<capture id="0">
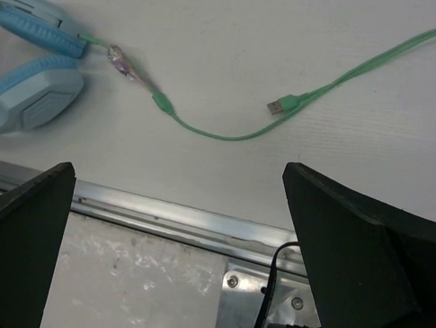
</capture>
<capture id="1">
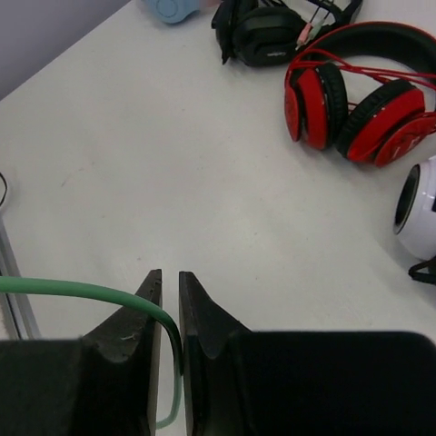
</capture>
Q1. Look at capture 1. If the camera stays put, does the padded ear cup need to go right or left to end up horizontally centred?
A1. left

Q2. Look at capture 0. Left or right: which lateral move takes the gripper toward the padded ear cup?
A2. left

